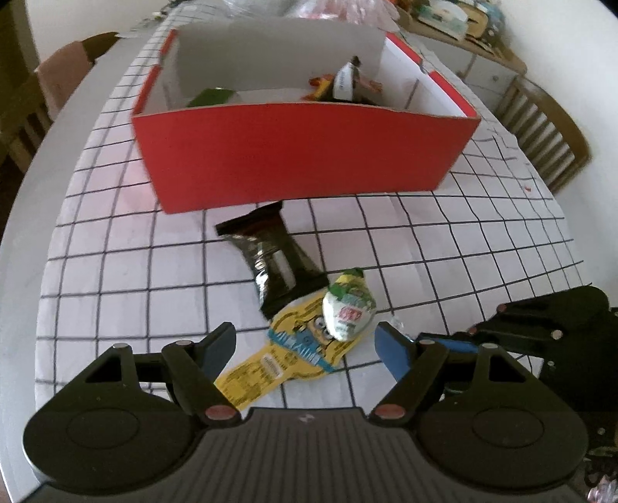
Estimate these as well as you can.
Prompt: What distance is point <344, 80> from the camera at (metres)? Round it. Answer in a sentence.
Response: That's 0.23 m.

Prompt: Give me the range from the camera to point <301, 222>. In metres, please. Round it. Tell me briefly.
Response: 0.25 m, roughly.

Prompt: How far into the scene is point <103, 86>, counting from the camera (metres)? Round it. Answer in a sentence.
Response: I'd estimate 0.34 m.

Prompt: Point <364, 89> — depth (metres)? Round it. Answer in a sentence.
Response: It's about 0.24 m away.

